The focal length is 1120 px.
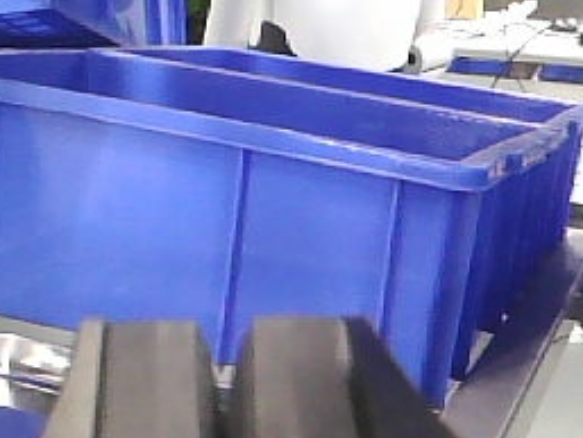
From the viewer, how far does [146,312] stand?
2.419ft

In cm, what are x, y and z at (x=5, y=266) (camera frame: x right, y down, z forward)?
(-20.3, 3.4, 79.0)

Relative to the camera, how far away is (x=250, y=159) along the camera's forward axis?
70.0 cm

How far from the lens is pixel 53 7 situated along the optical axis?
1.030 metres

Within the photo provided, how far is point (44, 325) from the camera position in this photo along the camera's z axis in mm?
780

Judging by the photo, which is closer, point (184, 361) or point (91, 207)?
point (184, 361)

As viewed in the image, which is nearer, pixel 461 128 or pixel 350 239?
pixel 350 239

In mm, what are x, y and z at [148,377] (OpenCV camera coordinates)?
(-14, 15, 108)

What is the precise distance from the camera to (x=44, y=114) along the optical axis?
0.759 metres

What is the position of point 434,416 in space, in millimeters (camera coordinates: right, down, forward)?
(13, 17, 104)

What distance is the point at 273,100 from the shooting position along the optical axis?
42.11 inches

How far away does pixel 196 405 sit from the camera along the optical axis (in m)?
0.104

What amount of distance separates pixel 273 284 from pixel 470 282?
0.407 ft

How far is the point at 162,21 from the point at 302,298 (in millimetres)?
720

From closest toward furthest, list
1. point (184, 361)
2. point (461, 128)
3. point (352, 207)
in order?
point (184, 361)
point (352, 207)
point (461, 128)

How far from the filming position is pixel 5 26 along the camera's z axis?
1.046 m

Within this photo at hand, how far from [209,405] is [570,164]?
944 mm

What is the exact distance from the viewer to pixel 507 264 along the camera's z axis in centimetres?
83.4

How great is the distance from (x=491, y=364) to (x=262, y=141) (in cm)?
21.1

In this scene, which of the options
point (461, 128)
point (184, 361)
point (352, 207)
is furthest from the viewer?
point (461, 128)

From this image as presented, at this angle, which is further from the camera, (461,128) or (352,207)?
(461,128)

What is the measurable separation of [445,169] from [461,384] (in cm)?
15.2

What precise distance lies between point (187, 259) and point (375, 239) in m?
0.127
